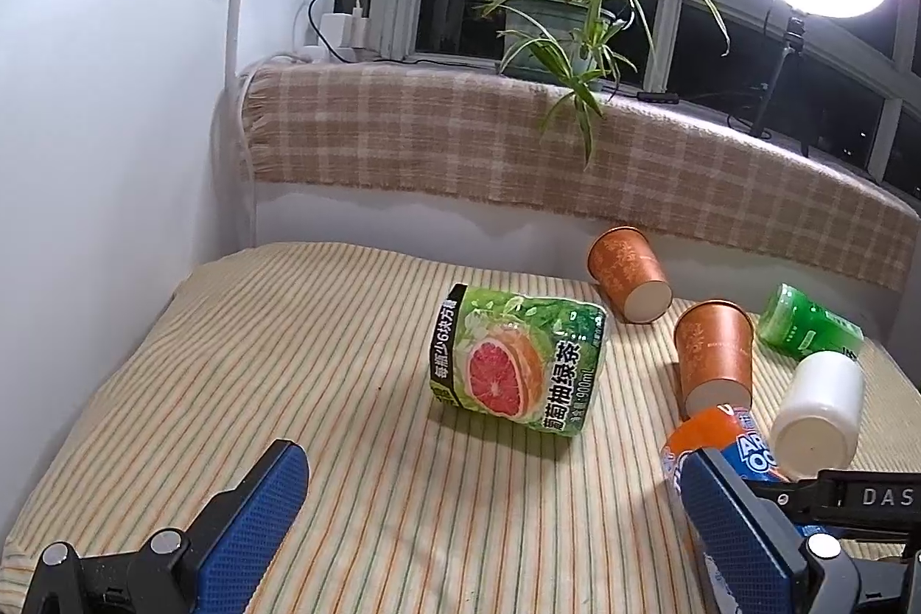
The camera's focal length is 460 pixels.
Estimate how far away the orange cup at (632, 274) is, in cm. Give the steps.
Real size ~ 6.1 cm
Edge pixels: (605, 294), (656, 257)
Size in pixels = sqrt((656 - 605)**2 + (294 - 257)**2) = 63 px
Distance from the camera = focal length * real size / size in pixels = 460 * 6.1 / 63 = 44.5 cm
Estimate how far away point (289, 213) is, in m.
0.493
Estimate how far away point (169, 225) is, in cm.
37.5
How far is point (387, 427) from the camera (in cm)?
27.1
